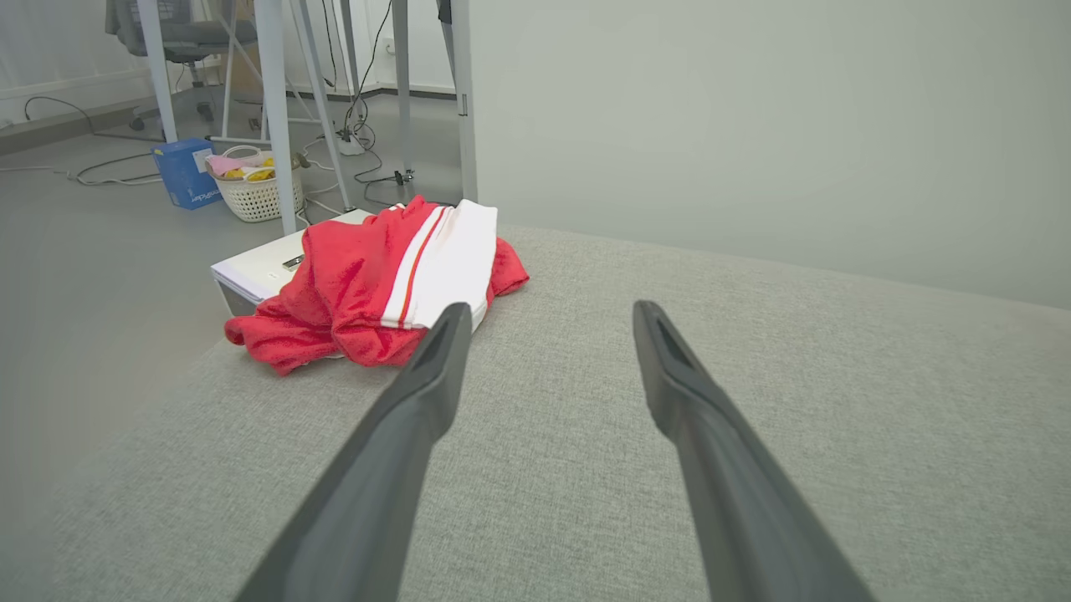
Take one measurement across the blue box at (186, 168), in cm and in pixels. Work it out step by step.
True span ≈ 21.1 cm
Opposite edges: (180, 140), (195, 208)
Apparent span = sqrt((195 - 180)^2 + (208 - 140)^2) = 70 px
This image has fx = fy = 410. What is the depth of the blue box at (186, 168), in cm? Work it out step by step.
Depth = focal length * true span / apparent span = 410 * 21.1 / 70 = 123.6 cm
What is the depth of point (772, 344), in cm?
30.4
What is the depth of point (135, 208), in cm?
134.3
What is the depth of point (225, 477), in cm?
21.8
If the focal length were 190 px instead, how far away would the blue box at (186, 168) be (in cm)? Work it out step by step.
Depth = focal length * true span / apparent span = 190 * 21.1 / 70 = 57.3 cm
